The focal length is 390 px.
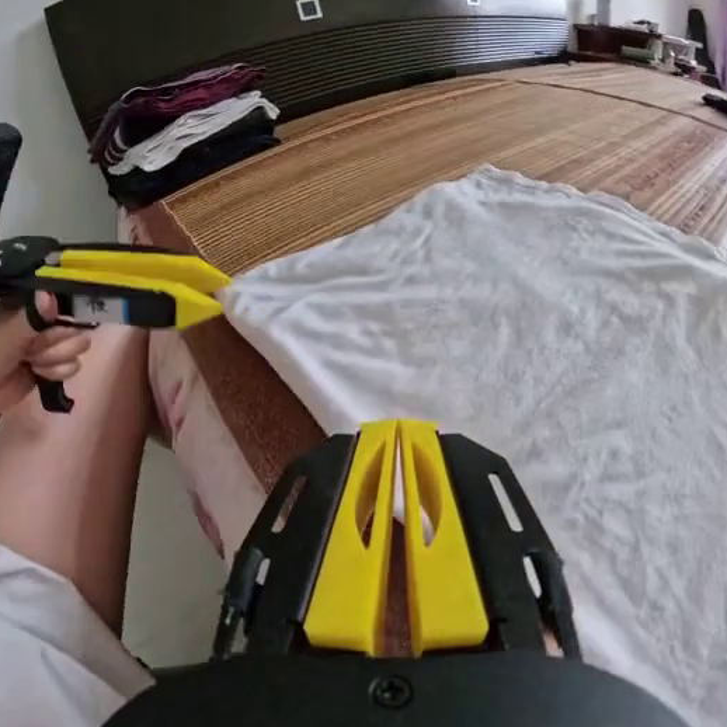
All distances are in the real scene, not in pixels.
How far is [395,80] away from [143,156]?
106.3 cm

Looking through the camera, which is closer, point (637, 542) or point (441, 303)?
point (637, 542)

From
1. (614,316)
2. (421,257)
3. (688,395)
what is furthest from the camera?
(421,257)

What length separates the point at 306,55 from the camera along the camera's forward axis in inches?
42.72

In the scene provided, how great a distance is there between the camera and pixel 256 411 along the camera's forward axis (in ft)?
0.957

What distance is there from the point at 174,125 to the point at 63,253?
0.601 metres

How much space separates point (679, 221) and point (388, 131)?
57.8 centimetres

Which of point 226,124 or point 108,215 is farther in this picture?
point 108,215

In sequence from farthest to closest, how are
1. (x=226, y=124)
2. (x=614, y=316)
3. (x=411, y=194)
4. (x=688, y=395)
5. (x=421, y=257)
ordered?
(x=226, y=124), (x=411, y=194), (x=421, y=257), (x=614, y=316), (x=688, y=395)

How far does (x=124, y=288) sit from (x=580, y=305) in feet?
1.078

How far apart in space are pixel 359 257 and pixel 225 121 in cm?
58.7

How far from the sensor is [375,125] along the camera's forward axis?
2.555 ft

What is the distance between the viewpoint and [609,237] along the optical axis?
34.5cm

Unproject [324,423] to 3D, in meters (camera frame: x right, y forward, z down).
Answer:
(-0.026, 0.263, 0.040)

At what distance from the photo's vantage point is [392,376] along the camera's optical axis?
280 mm

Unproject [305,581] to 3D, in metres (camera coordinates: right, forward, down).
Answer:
(-0.011, 0.066, 0.040)

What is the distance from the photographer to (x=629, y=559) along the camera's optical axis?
0.528 ft

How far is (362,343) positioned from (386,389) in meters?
0.052

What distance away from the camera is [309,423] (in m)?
0.272

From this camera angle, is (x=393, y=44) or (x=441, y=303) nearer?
(x=441, y=303)

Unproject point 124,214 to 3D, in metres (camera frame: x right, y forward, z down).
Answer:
(-0.612, 0.871, -0.378)

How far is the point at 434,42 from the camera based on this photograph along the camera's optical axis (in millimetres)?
1271

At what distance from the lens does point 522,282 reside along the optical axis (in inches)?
12.69
